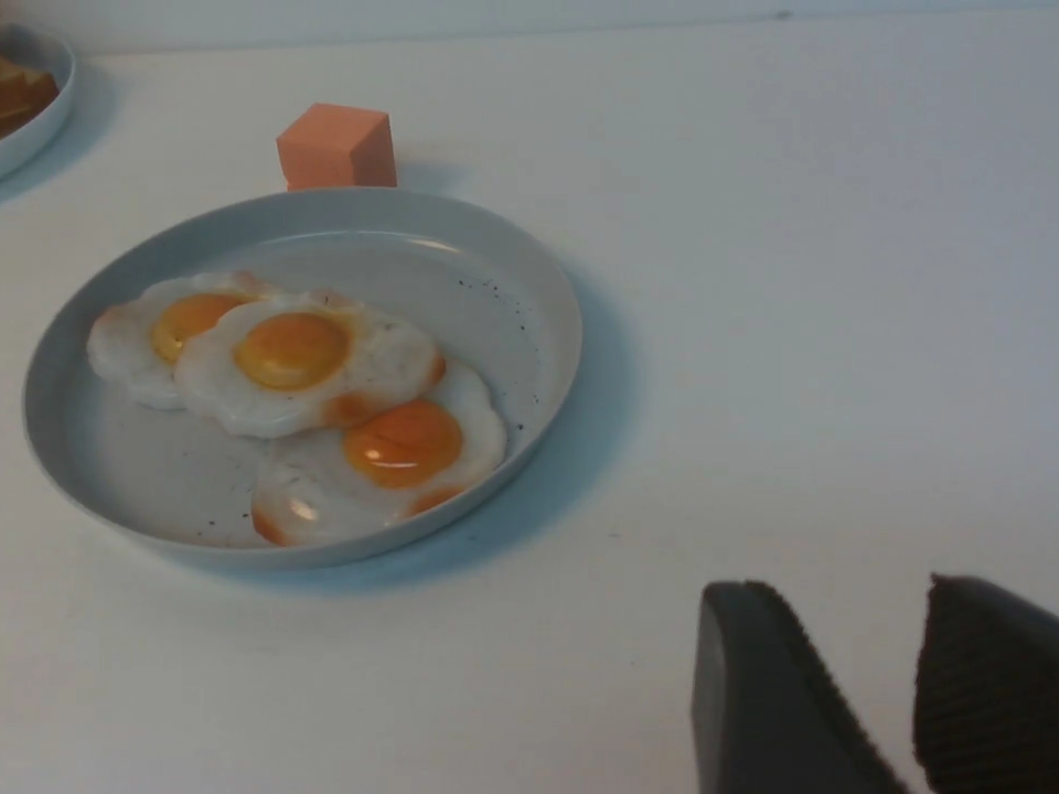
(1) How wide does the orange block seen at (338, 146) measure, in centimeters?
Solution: I'd say 4.7cm.
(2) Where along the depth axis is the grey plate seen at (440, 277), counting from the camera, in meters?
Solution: 0.380m or so.
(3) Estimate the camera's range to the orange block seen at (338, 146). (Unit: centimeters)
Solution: Somewhere near 39.6cm.
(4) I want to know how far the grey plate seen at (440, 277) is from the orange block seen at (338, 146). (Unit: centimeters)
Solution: Around 6.9cm.
